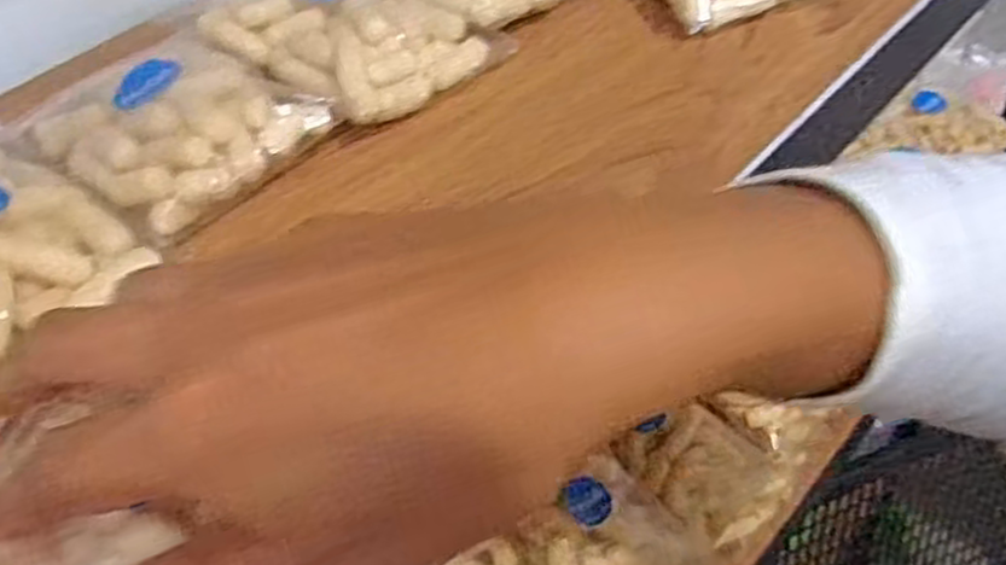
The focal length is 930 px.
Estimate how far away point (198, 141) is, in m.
0.348
